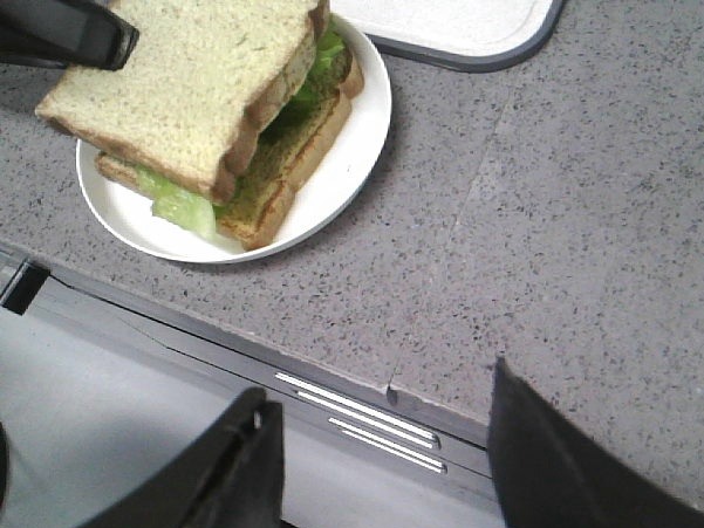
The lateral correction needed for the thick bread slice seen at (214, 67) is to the left.
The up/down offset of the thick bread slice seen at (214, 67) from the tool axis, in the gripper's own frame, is 63 millimeters up.
